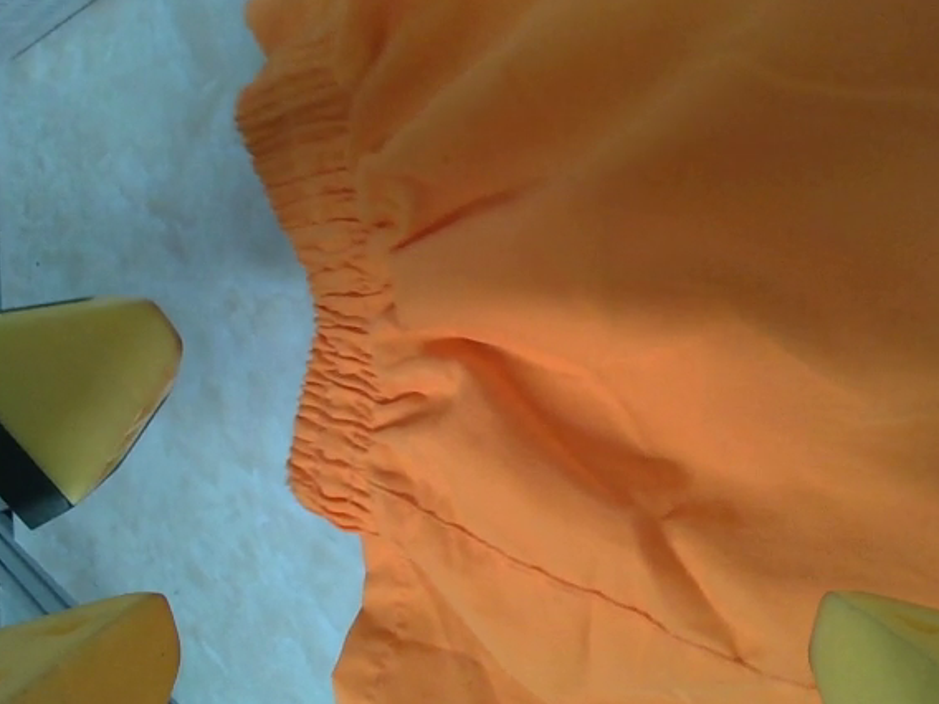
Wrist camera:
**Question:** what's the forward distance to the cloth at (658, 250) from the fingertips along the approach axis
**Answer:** approximately 6.5 centimeters

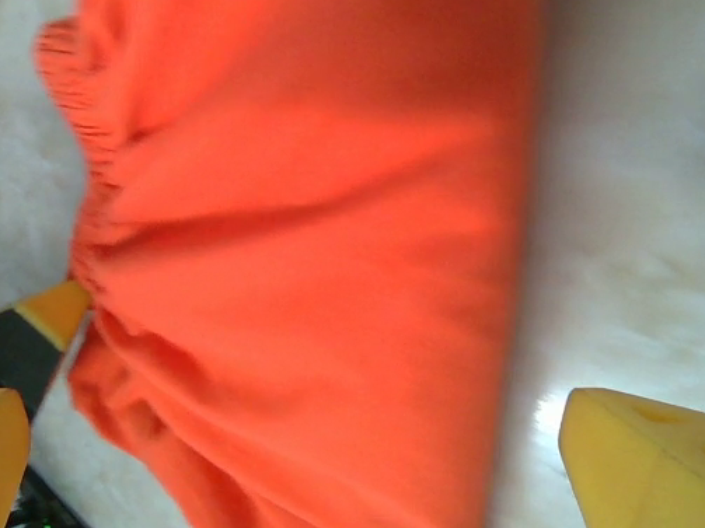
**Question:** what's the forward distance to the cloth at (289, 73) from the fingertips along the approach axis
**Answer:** approximately 9.9 centimeters

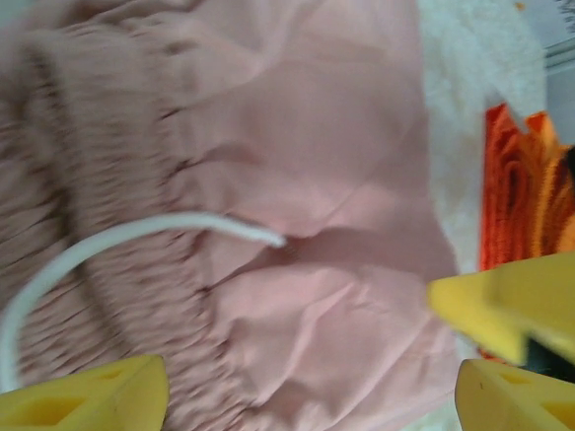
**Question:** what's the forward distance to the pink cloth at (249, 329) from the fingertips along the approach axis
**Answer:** approximately 6.0 centimeters

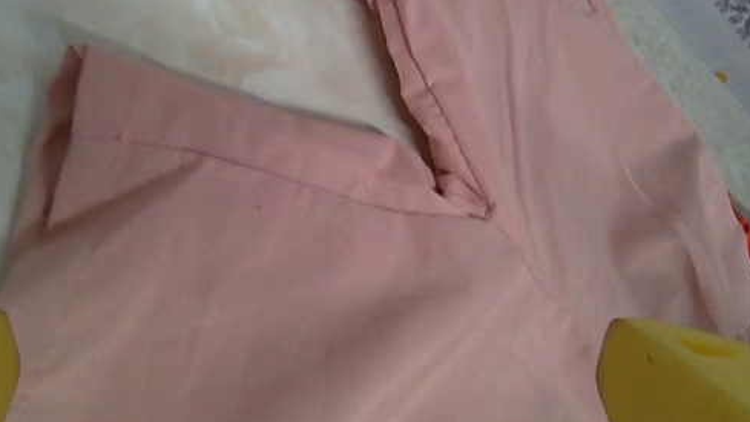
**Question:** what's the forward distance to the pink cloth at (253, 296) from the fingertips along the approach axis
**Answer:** approximately 10.4 centimeters

